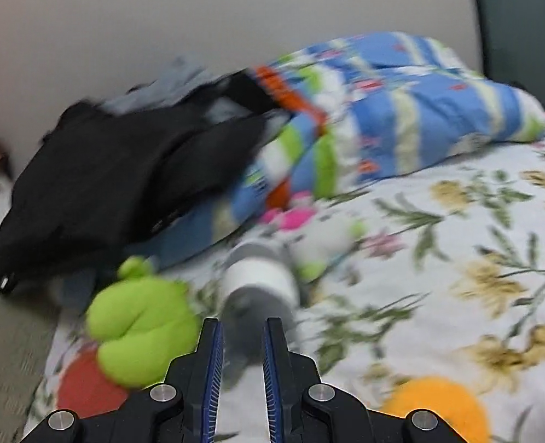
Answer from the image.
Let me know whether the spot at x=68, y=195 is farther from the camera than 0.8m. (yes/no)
no

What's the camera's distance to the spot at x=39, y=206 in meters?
0.52m

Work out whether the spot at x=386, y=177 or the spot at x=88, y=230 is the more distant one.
the spot at x=386, y=177

